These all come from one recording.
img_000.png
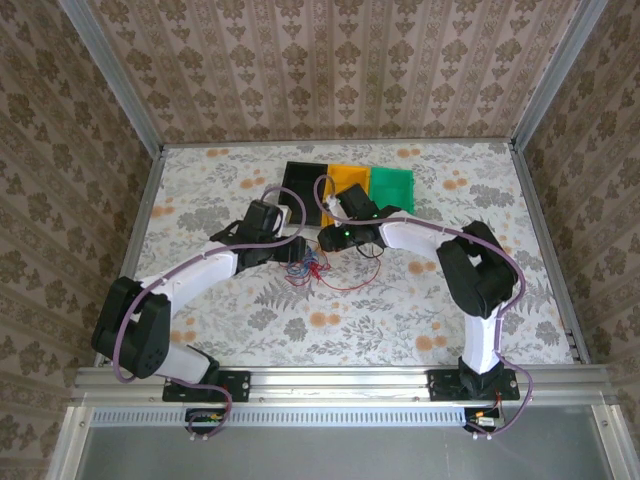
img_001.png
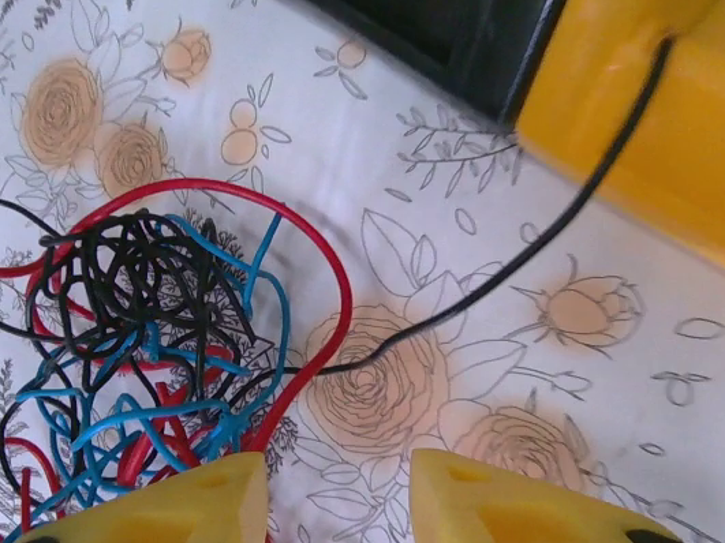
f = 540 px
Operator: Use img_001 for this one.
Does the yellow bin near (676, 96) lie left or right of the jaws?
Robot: right
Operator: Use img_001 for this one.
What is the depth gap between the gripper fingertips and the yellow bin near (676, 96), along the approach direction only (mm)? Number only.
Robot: 9
